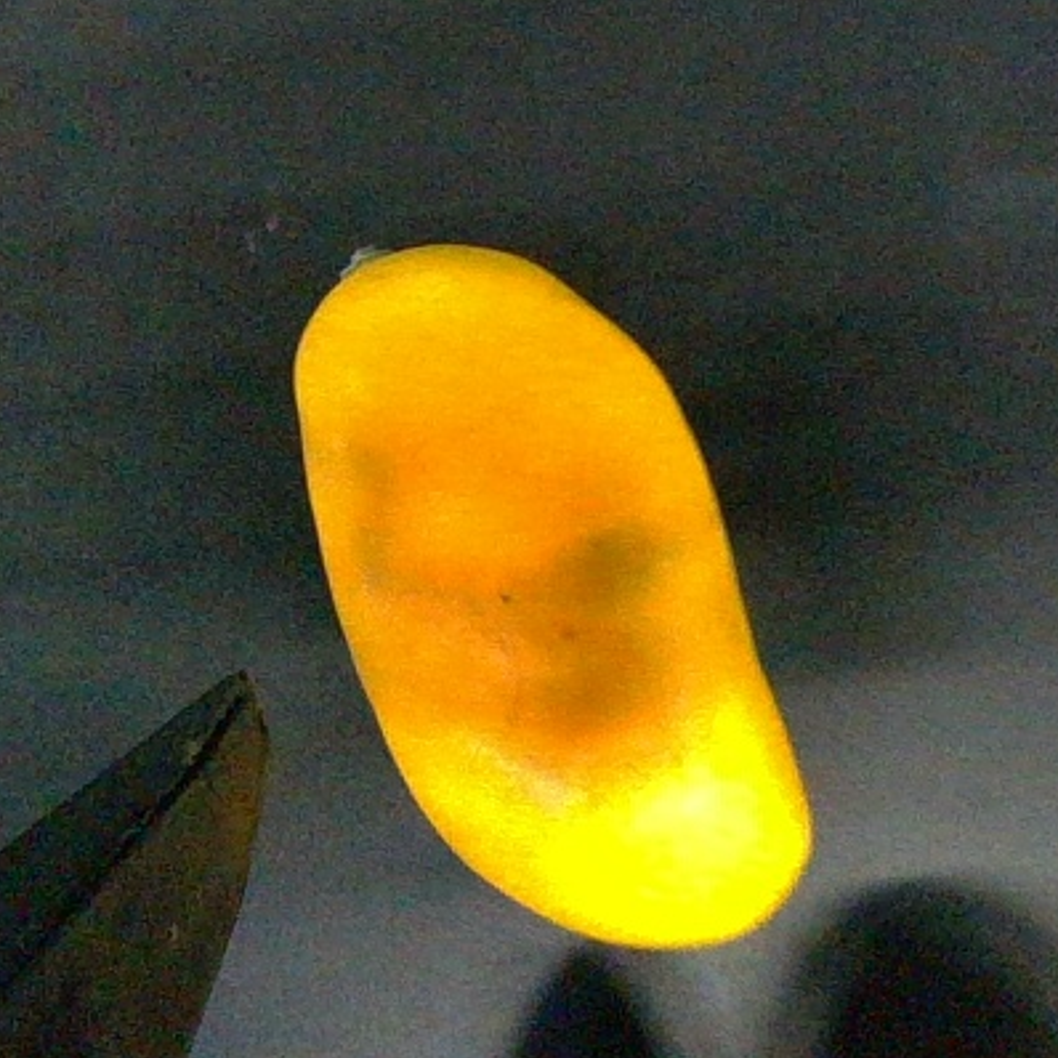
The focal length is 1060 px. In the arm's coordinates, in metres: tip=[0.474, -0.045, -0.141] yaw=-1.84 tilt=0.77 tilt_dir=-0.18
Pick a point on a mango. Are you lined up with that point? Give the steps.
Mango: pixel (535, 580)
Going straight down, the gripper lands at: (670, 707)
Offset right in the image ≈ -0.019 m
Offset up in the image ≈ 0.017 m
Image right, in the arm's axes = (cos(yaw), sin(yaw)) = (cos(-1.84), sin(-1.84)) = (-0.266, -0.964)
Image up, in the arm's axes = (-sin(yaw), cos(yaw)) = (0.964, -0.266)
Move = offset right × image right + offset up × image up = -0.019 × (-0.266, -0.964) + 0.017 × (0.964, -0.266) = (0.021, 0.014) m
Target = tip + move = (0.474, -0.045) + (0.021, 0.014) = (0.495, -0.031) m
Length of the move = √(0.021² + 0.014²) = 0.025 m
Lined up (within 0.02 m)? 0.025 ≥ 0.02, so no
